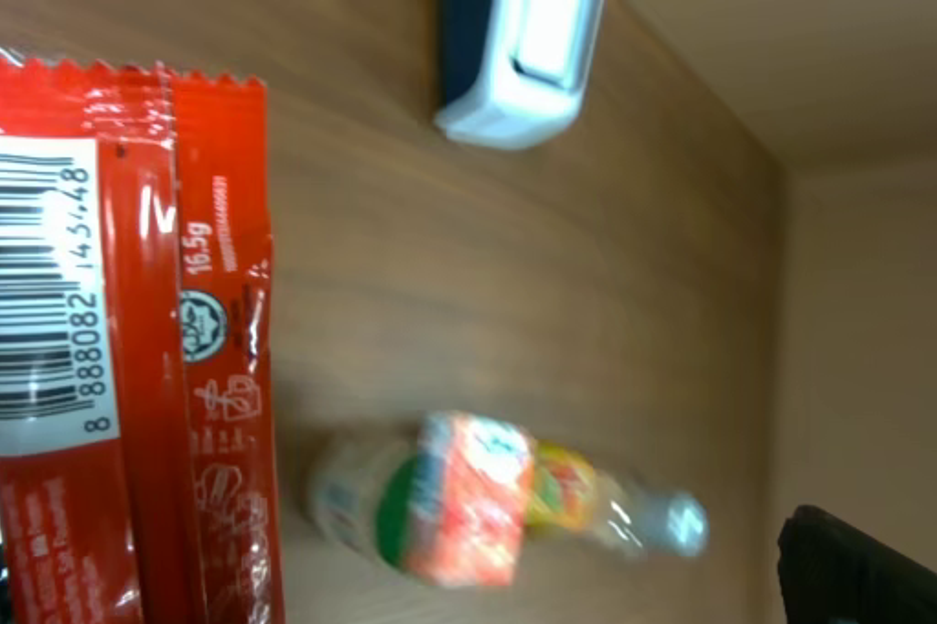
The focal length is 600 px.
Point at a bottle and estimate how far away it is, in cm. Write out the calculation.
Pixel: (641, 520)
Opposite edges: (609, 548), (626, 479)
Size in pixels = √((626 - 609)² + (548 - 479)²) = 71 px
Real size ≈ 4.2 cm
Depth = focal length · real size / size in pixels = 600 · 4.2 / 71 = 35.5 cm
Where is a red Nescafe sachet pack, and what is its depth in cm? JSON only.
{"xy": [92, 163], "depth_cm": 6.6}
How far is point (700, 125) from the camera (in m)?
0.68
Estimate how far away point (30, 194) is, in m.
0.06
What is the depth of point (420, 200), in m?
0.39
